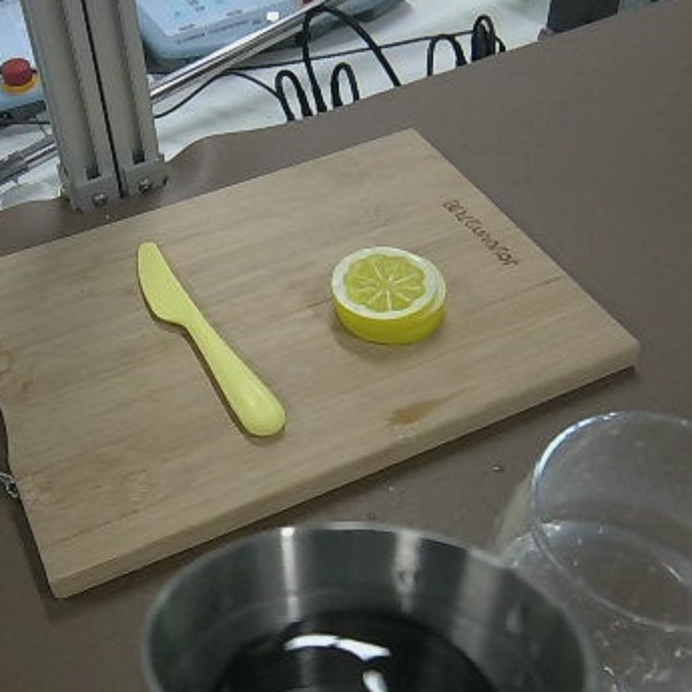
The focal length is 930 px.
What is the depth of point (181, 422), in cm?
47.8
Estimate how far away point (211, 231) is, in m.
0.581
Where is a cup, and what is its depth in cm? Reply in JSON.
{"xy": [366, 688], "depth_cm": 24.9}
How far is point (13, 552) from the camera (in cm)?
45.2
